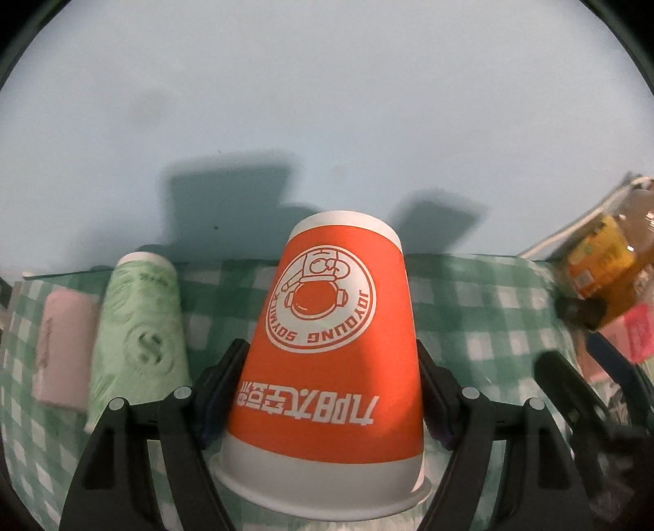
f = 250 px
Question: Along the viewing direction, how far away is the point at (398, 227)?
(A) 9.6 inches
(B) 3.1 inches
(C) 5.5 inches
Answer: A

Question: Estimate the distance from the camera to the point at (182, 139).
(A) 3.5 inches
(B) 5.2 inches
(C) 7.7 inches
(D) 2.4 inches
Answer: B

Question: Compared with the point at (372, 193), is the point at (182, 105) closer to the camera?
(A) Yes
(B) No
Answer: A

